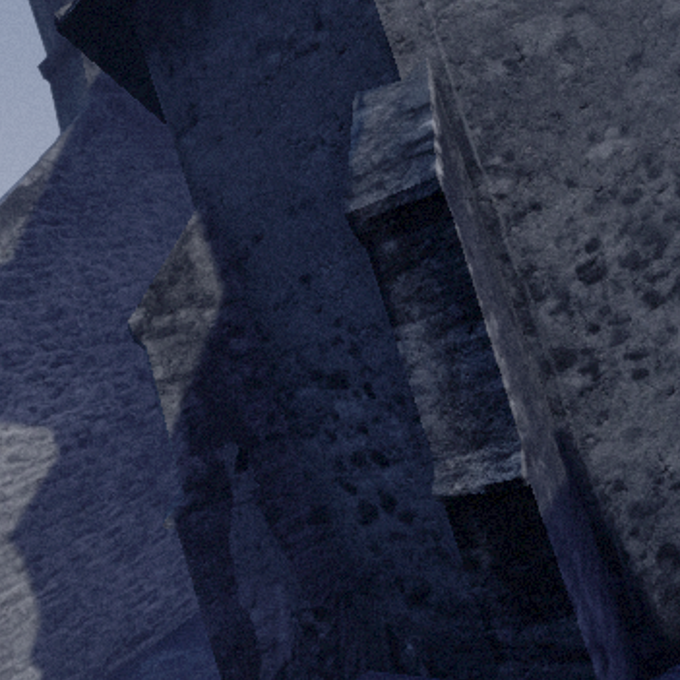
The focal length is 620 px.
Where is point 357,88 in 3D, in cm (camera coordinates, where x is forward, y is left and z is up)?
(501, -16, 210)

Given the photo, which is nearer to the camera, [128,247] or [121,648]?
[121,648]

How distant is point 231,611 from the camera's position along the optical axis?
631 centimetres

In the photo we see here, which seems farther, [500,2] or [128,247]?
[128,247]

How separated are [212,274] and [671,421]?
454cm

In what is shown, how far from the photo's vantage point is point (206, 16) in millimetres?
6004

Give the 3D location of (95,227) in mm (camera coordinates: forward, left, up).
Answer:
(10508, 3837, 1858)

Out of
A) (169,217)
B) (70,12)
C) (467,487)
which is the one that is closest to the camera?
(467,487)

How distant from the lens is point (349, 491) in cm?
624

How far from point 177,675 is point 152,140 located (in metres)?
8.50

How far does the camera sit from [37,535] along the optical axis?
9.00 meters

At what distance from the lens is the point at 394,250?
13.2 ft

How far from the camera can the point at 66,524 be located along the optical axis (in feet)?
30.4

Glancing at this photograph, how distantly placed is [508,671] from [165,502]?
24.3 ft

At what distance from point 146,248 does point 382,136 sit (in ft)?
24.9

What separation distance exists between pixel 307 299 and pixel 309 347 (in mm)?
481

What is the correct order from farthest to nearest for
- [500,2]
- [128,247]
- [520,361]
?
[128,247] > [500,2] > [520,361]

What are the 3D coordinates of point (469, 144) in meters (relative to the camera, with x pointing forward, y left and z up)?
(4.74, -1.04, 1.57)

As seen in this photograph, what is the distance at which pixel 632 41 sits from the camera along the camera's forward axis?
487cm

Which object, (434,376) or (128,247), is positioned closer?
(434,376)

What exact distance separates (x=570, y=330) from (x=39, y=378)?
755 cm

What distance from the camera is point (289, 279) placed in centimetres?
610

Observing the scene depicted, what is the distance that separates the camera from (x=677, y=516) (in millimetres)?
4844
